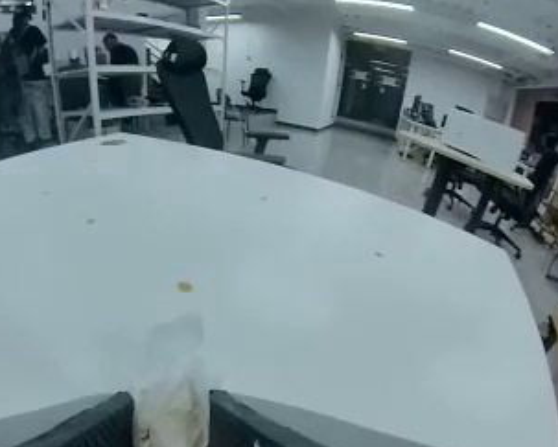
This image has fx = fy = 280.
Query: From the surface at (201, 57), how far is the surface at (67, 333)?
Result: 1456 mm.
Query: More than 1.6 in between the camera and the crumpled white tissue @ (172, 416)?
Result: Yes.
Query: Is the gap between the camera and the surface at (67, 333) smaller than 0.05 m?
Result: No.
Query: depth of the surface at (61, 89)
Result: 1969 mm.
